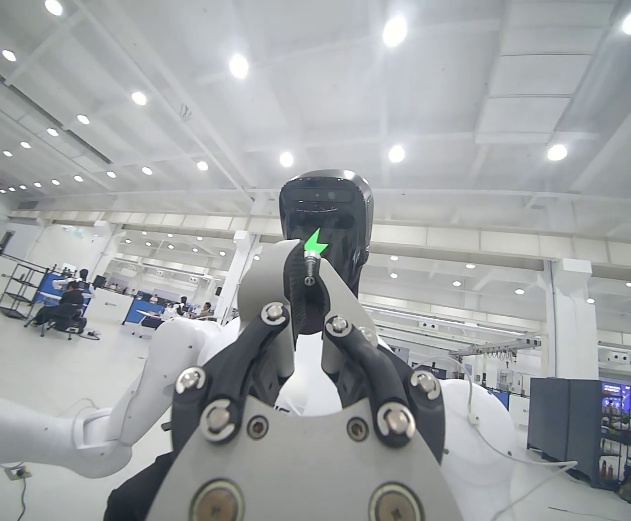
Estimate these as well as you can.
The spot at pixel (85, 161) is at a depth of 5.316 metres.
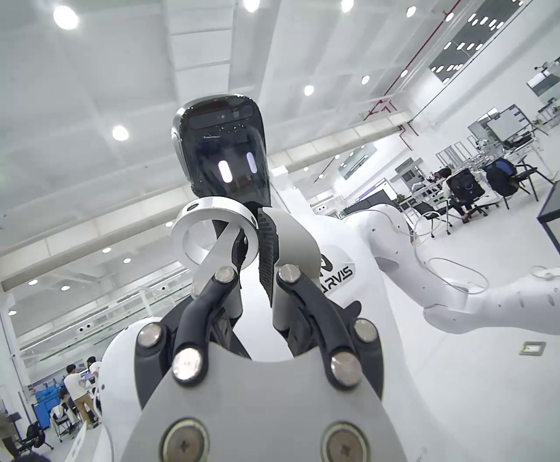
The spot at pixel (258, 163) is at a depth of 0.380 metres.
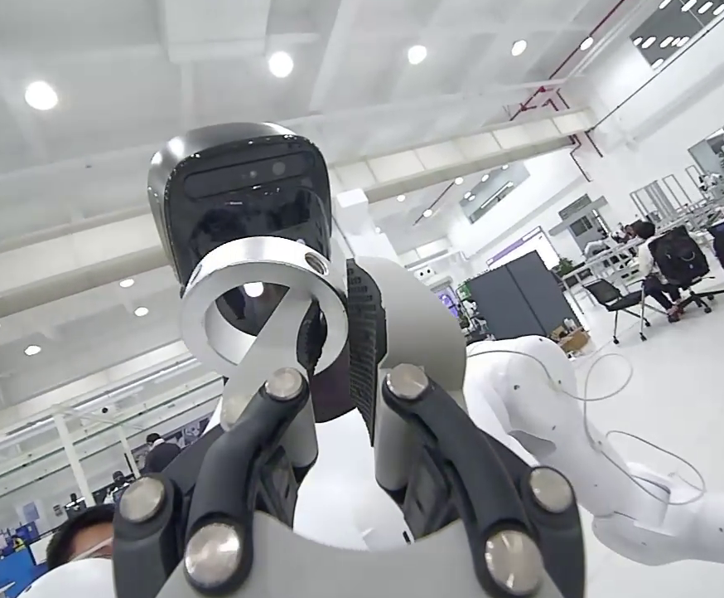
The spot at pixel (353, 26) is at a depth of 3.590 metres.
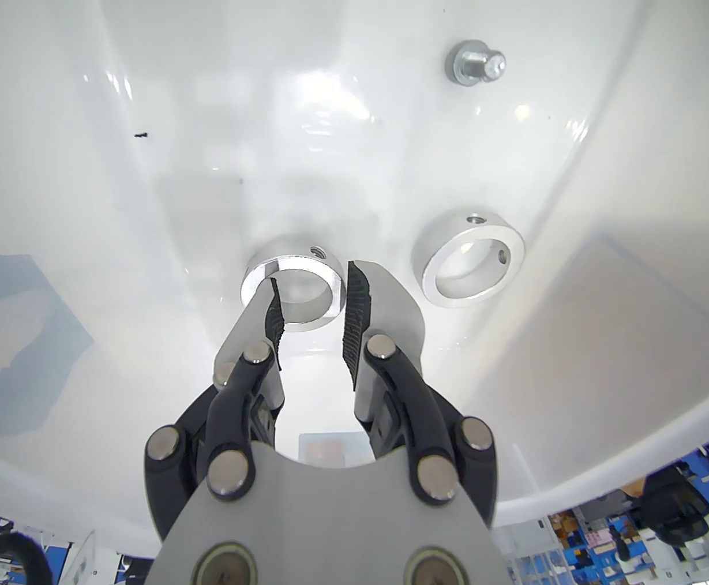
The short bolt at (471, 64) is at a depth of 0.080 metres.
